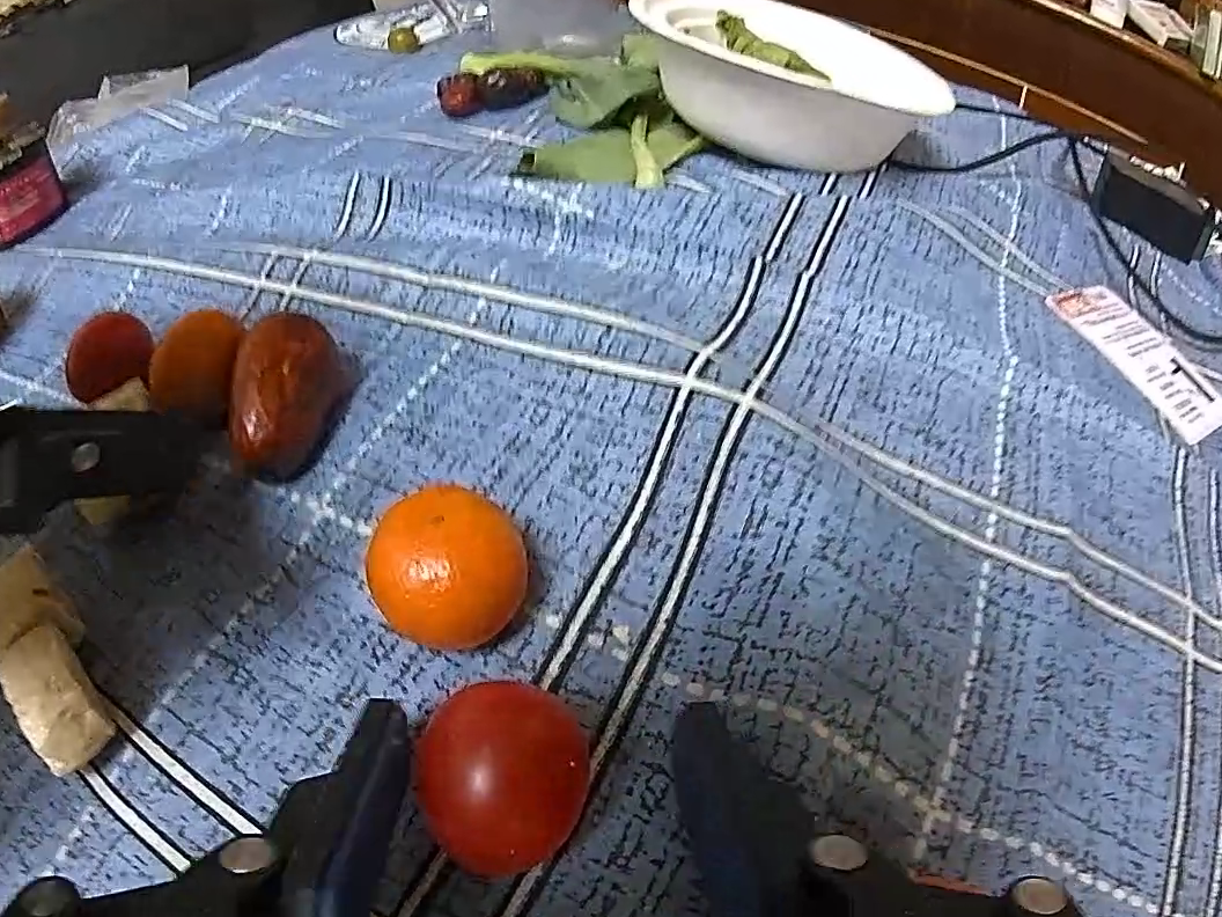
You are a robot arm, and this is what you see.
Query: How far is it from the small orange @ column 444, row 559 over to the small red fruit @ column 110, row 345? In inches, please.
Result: 5.7 inches
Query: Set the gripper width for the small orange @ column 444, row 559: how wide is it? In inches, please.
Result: 1.2 inches
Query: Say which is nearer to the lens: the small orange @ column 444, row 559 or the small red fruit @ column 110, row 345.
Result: the small orange
